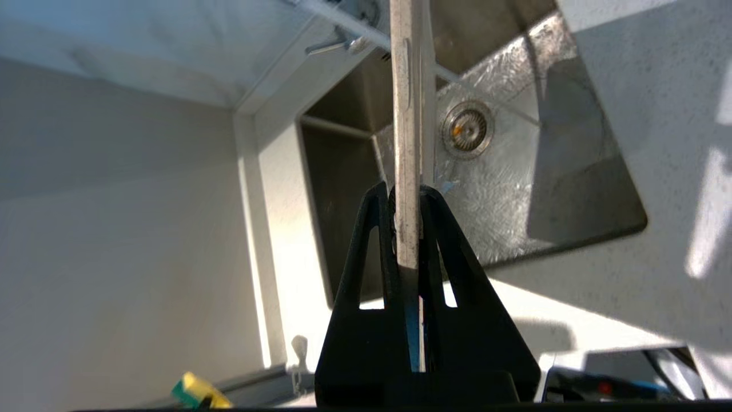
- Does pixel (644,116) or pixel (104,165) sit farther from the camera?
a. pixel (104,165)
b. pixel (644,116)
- a
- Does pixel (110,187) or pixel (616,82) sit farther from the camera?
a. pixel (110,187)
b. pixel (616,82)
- a
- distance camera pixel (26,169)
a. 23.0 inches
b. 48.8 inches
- a
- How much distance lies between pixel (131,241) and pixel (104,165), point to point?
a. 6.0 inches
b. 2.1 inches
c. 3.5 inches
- a
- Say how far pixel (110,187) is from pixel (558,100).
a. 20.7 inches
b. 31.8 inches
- b
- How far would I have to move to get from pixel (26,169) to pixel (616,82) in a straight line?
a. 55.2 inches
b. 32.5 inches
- b
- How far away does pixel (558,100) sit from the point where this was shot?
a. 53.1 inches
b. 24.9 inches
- b
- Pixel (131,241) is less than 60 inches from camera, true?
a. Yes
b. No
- a
